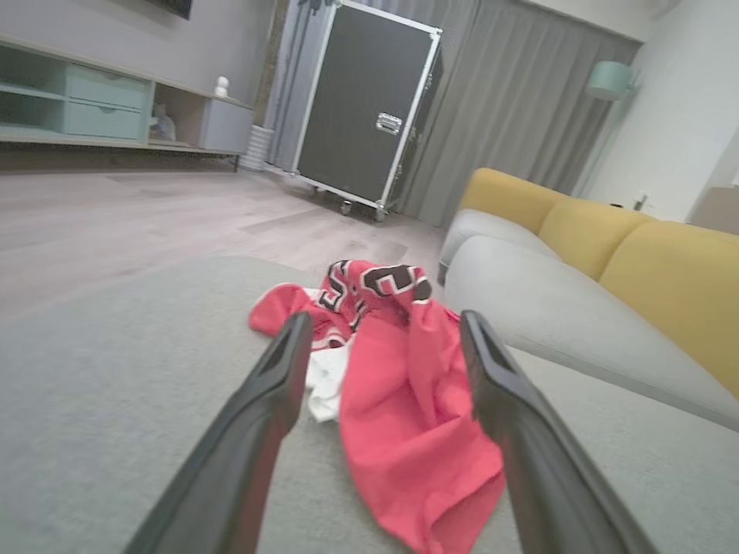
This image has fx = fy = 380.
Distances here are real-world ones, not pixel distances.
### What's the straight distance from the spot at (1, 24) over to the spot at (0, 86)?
0.41m.

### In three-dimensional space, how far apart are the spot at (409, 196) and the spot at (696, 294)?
2.87m.

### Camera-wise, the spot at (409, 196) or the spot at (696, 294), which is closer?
The spot at (696, 294).

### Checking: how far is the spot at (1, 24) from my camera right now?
1.52m.

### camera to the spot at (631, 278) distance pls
1.36m.

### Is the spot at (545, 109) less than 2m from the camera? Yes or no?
No.

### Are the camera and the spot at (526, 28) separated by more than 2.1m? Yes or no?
Yes.

